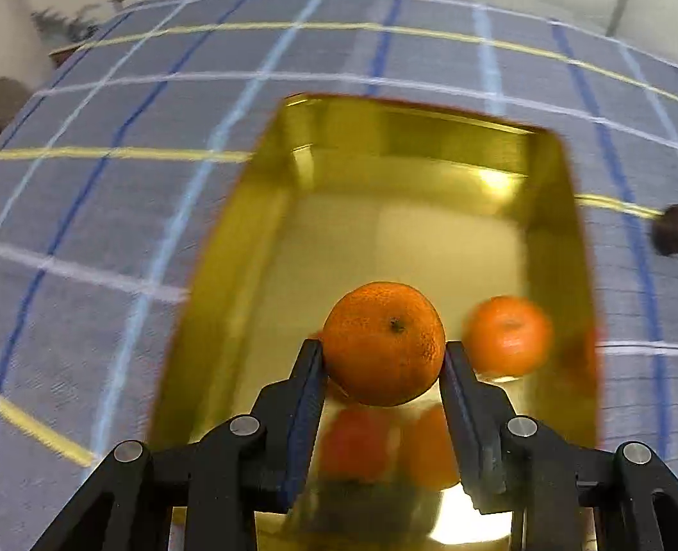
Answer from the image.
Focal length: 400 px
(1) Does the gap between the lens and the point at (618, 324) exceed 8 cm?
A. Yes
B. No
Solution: A. Yes
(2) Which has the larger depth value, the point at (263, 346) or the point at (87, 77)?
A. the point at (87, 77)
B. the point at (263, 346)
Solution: A. the point at (87, 77)
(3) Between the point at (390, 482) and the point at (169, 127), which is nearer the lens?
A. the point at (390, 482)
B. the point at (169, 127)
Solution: A. the point at (390, 482)
